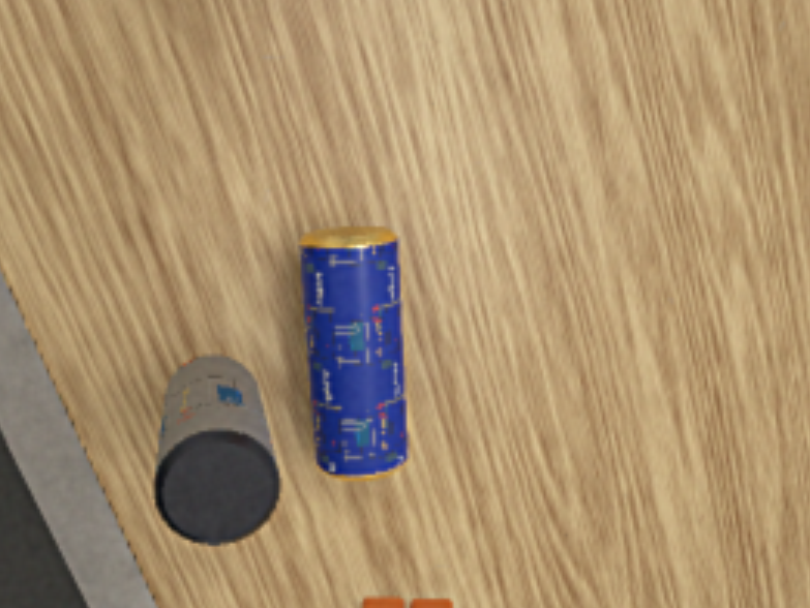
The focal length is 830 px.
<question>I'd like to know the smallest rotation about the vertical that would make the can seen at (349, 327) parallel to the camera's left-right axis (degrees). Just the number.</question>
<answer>87</answer>
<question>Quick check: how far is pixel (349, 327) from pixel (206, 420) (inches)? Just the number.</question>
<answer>4.0</answer>
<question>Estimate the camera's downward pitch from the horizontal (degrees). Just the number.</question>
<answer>72</answer>
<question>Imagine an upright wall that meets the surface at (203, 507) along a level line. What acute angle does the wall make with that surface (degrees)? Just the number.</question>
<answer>90</answer>
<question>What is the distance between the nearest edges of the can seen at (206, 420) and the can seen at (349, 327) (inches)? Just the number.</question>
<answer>1.0</answer>
